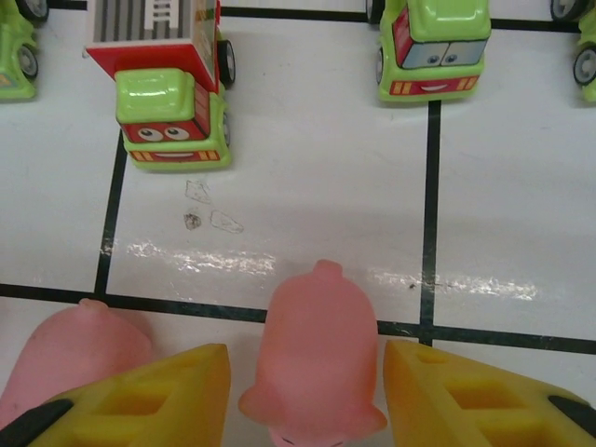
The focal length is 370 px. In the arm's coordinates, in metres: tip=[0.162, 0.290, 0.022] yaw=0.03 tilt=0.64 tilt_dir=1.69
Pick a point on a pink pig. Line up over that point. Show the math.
Pink pig: pixel (317, 358)
Where the gripper would land: (305, 363)
Gap right in the picture ~ 0.004 m
Gap up in the picture ~ 0.003 m
Picture right, in the arm's axes = (cos(yaw), sin(yaw)) = (cos(0.03), sin(0.03)) = (1.000, 0.030)
Picture up, in the arm's axes = (-sin(yaw), cos(yaw)) = (-0.030, 1.000)
Move = gap right * picture right + gap up * picture up = 0.004 * (1.000, 0.030) + 0.003 * (-0.030, 1.000) = (0.004, 0.003) m
Goal = tip + move = (0.162, 0.290) + (0.004, 0.003) = (0.166, 0.293) m
Distance to move = sqrt(0.004**2 + 0.003**2) = 0.005 m
Lined up already (within 0.02 m)? 0.005 < 0.02, so yes
